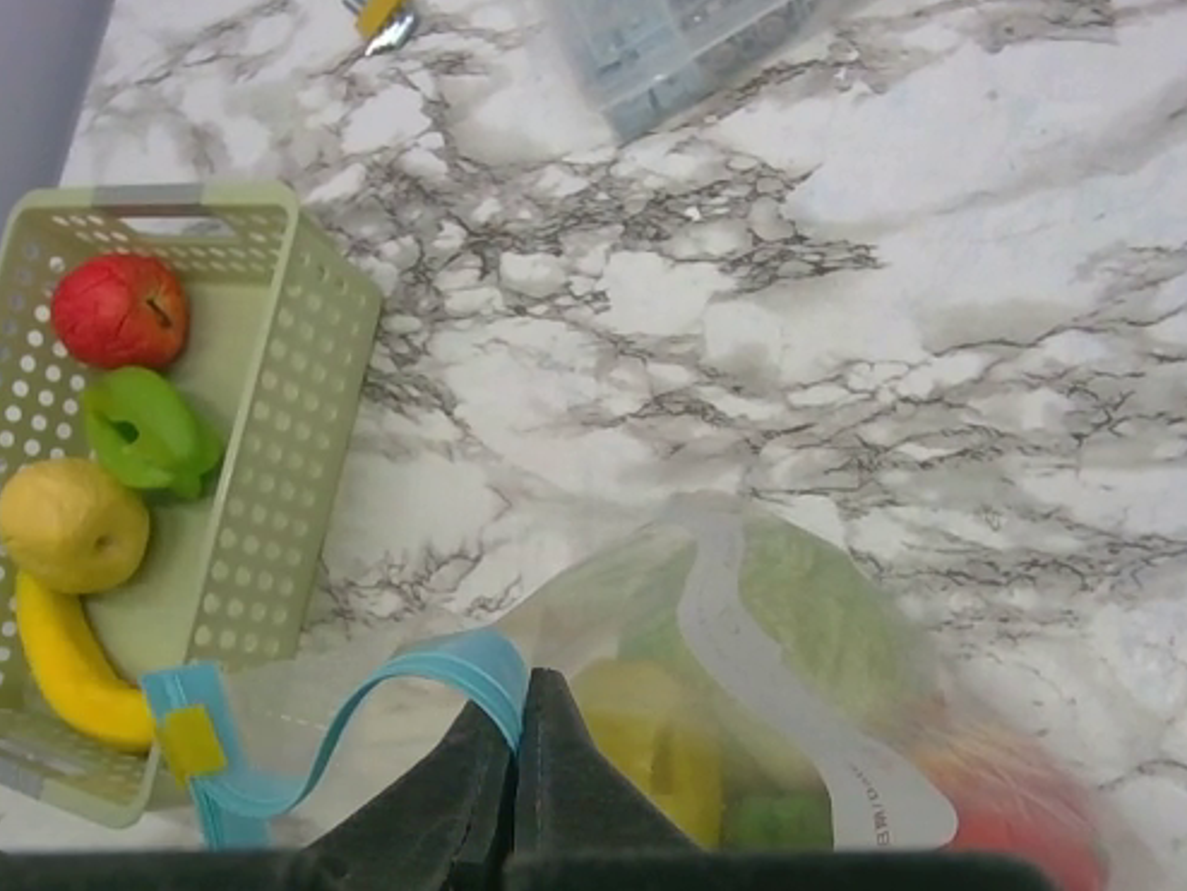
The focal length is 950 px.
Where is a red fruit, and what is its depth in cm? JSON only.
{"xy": [118, 311], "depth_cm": 50.1}
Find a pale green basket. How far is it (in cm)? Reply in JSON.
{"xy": [284, 313], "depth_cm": 42.4}
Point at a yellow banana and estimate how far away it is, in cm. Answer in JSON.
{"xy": [82, 685], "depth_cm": 49.0}
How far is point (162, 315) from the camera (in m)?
0.52
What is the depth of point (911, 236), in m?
0.39
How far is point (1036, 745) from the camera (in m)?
0.34
